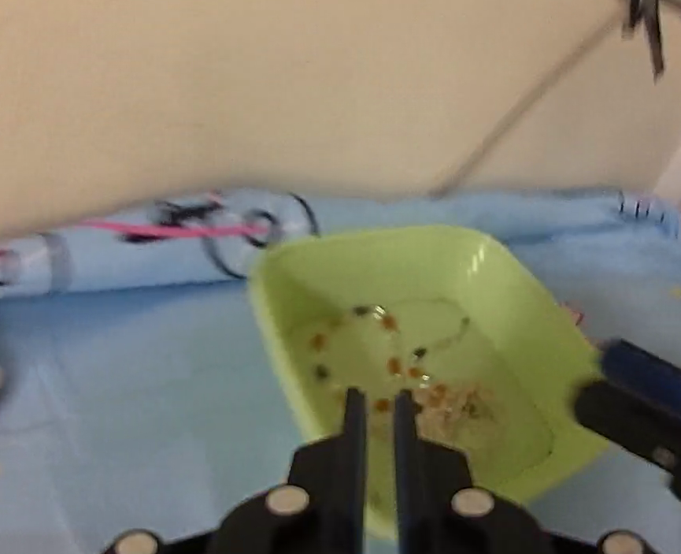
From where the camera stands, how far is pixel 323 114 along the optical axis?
0.938ft

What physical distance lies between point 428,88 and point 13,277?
0.28m

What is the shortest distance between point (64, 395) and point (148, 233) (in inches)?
3.82

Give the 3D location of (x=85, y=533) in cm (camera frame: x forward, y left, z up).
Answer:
(17.3, 11.6, -11.1)

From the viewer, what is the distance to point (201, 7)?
206 millimetres

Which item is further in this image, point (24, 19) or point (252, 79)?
point (252, 79)

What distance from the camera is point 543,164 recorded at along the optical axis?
40.9 centimetres

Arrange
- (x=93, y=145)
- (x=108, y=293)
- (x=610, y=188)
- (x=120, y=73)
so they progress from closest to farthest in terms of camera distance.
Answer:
(x=120, y=73) → (x=93, y=145) → (x=108, y=293) → (x=610, y=188)

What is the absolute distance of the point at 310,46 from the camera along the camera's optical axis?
0.815 feet

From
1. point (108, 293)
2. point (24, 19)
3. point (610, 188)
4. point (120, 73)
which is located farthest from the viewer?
point (610, 188)

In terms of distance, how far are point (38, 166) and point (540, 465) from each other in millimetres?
314

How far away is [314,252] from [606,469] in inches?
8.92

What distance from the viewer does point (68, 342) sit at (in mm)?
236

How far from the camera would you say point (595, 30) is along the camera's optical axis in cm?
31.1

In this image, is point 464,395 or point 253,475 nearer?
point 253,475

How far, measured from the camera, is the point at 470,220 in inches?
14.20

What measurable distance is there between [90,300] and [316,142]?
0.17 meters

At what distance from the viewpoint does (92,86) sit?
0.21 metres

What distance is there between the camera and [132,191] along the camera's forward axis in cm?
26.3

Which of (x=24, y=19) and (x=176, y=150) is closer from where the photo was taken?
(x=24, y=19)

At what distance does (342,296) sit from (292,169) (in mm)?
88

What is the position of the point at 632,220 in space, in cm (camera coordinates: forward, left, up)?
(46.0, -31.6, 6.6)

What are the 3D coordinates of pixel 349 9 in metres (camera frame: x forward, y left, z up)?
(0.239, -0.003, 0.147)
